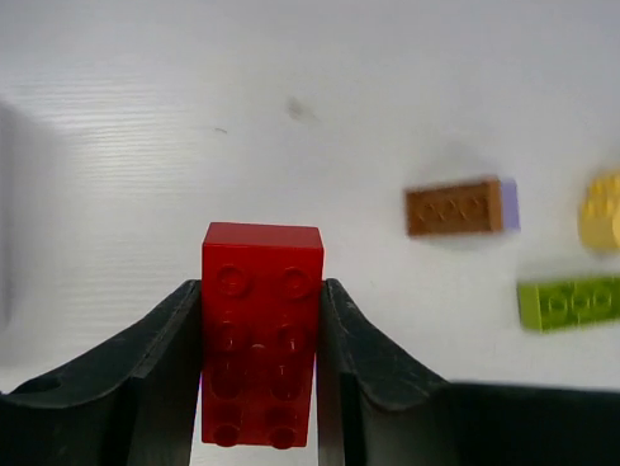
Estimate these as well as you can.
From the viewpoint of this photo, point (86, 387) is 7 centimetres away.
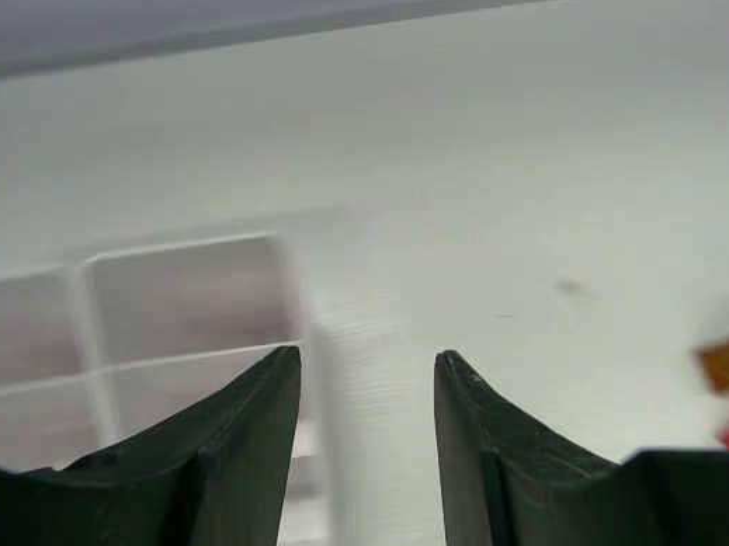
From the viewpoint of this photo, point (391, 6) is 49 centimetres away.
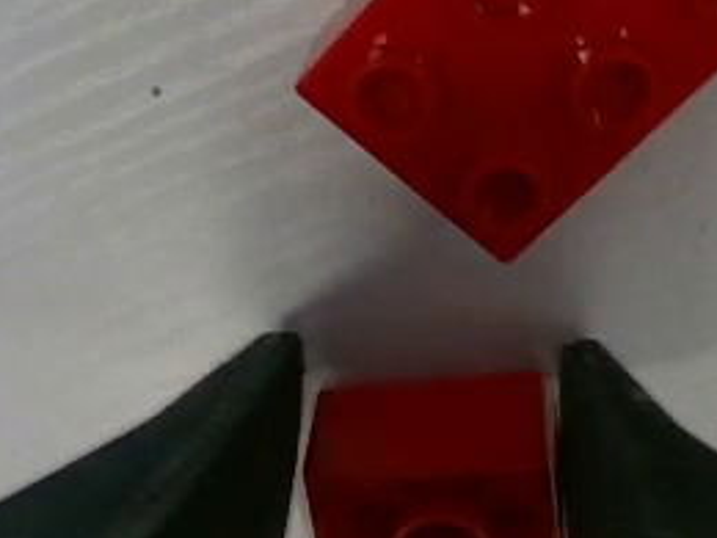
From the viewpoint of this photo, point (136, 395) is 16 centimetres away.
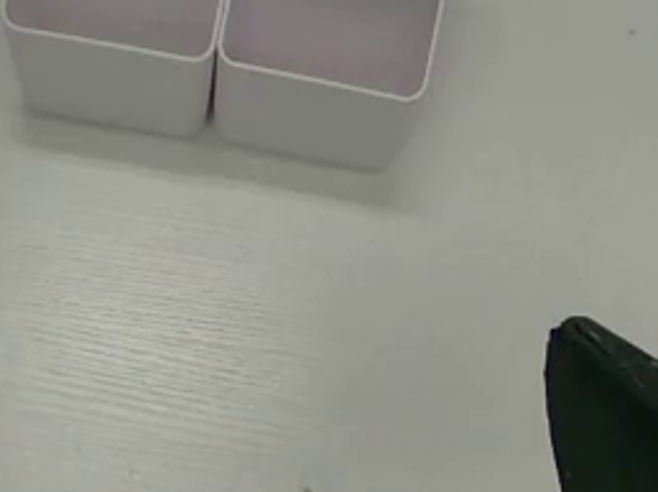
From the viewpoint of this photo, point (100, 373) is 44 centimetres away.
